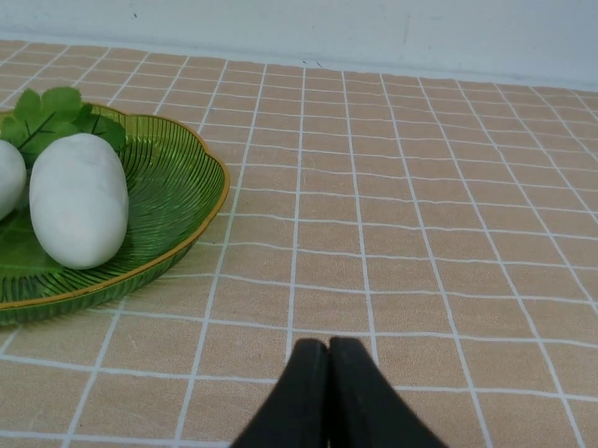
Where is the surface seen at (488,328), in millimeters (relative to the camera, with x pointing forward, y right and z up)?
(341, 115, -64)

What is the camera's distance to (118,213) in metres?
0.342

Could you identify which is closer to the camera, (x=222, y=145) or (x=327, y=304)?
(x=327, y=304)

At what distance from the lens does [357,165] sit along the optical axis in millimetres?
508

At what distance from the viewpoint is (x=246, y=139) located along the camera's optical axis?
0.531 meters

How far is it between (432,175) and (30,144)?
0.324 meters

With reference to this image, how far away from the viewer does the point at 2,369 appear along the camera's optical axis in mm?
289

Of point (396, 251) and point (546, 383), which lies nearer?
point (546, 383)

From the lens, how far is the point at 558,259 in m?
0.408

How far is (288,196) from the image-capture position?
45.3cm

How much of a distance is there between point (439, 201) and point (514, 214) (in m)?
0.060

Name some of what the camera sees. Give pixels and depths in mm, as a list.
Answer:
- green plate (192, 180): 411 mm

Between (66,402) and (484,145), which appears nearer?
(66,402)

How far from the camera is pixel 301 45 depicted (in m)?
0.722

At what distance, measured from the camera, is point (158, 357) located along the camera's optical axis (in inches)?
11.94

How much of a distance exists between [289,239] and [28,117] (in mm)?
206

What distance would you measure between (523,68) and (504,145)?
0.218m

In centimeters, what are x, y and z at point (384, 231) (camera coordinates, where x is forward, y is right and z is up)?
(42.3, 6.4, -0.5)
